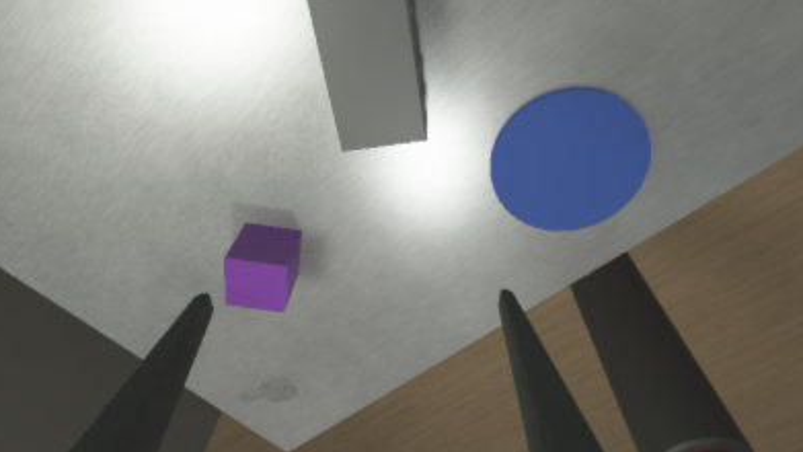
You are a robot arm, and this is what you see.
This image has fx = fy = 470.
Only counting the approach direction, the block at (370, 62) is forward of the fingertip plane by 15.2 centimeters.
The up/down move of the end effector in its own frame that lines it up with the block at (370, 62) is 0.3 centimeters up.
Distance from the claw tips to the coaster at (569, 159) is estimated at 21.9 centimeters.
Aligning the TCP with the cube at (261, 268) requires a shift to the left.
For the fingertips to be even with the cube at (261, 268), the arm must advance 14.4 centimeters.
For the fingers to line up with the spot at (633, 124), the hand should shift 14.9 centimeters to the right.
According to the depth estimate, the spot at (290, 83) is 27.7 centimeters from the camera.
